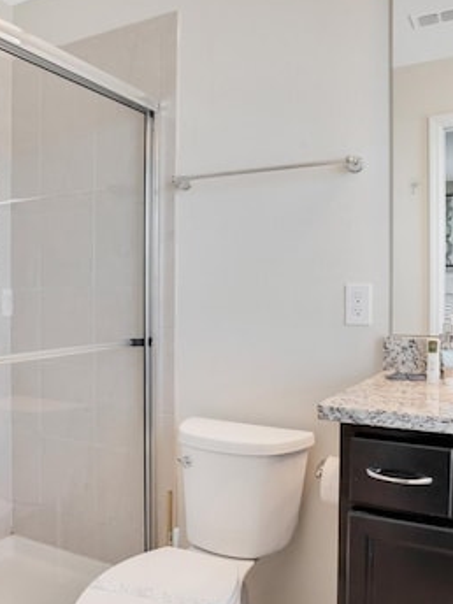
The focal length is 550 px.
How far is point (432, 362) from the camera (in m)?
1.469
